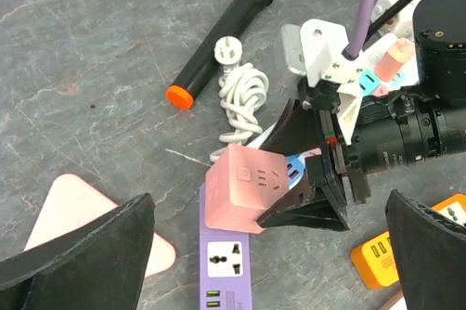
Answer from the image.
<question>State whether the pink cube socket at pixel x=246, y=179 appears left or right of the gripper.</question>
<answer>That's left.</answer>
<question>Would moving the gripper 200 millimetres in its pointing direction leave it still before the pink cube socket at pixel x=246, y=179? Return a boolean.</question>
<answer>false</answer>
